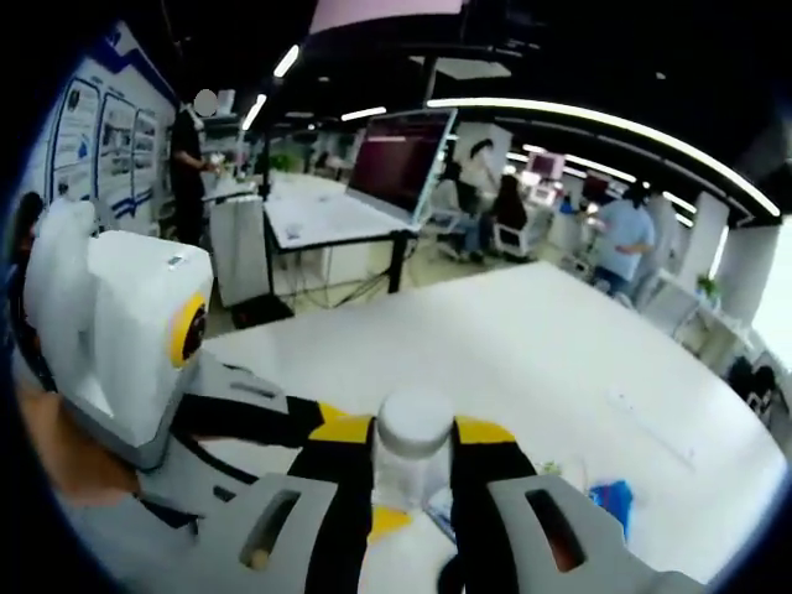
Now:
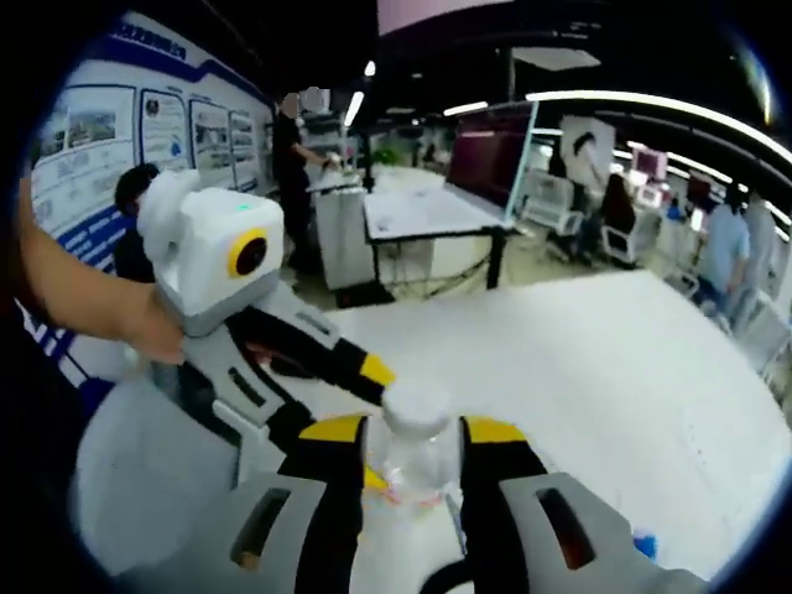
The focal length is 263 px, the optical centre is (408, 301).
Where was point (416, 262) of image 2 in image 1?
[310, 271]
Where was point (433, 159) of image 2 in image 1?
[325, 165]
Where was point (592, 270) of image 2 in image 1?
[484, 266]
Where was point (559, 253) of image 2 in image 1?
[451, 251]
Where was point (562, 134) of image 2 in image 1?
[457, 139]
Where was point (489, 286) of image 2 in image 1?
[391, 290]
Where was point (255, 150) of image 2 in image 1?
[154, 156]
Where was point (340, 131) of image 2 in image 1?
[238, 136]
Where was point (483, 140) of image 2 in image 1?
[392, 145]
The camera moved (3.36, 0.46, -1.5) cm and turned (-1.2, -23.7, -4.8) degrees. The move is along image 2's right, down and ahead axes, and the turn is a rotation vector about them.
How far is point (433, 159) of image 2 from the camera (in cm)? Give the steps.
Same point in image 1: (325, 165)
Lens distortion: too large to triangulate
Depth by eye ≈ 463.3 cm
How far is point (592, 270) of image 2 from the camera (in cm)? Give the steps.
Same point in image 1: (484, 266)
Lens distortion: too large to triangulate
Depth by eye ≈ 238.2 cm
